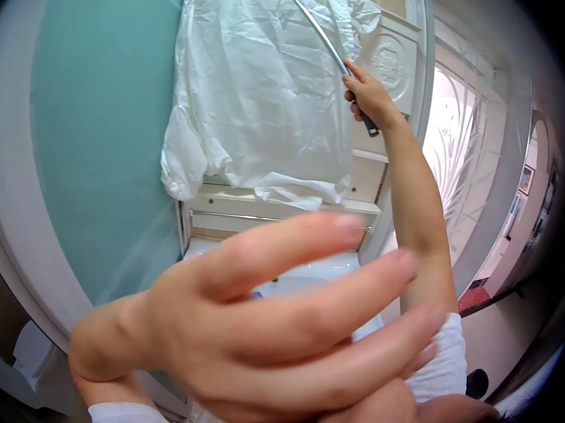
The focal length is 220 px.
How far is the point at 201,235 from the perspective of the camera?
958 mm

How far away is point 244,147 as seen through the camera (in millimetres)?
675

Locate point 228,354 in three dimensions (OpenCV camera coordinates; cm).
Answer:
(-1.5, 4.3, 5.3)

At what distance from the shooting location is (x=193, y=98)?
1.800ft

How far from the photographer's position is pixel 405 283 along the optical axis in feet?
0.214

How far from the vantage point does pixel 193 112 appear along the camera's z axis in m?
0.572

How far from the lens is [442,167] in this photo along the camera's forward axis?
22.68 inches

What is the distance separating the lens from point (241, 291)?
61mm

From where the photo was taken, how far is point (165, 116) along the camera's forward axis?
52.5 cm

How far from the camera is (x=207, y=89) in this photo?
581 millimetres
